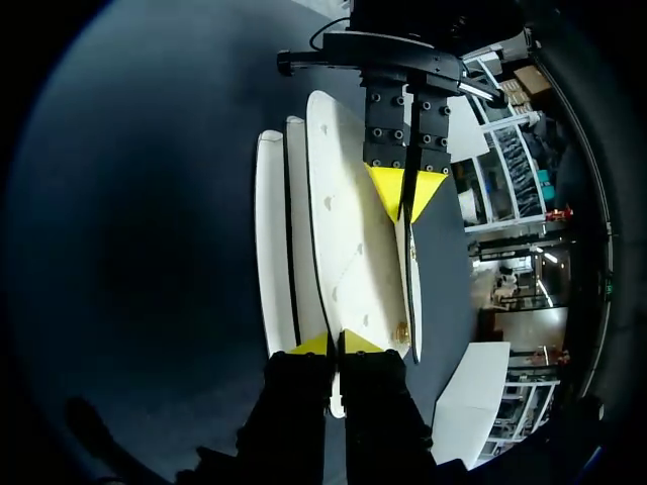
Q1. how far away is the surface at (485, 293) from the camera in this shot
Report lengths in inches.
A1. About 129.1 inches.

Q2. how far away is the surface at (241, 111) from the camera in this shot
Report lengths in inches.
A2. About 5.4 inches.

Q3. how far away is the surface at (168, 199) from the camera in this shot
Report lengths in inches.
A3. About 4.0 inches.

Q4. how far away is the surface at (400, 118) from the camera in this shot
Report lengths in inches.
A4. About 4.0 inches.

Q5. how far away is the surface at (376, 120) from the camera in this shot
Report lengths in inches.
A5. About 4.1 inches.

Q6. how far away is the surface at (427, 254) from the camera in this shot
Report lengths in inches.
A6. About 13.1 inches.

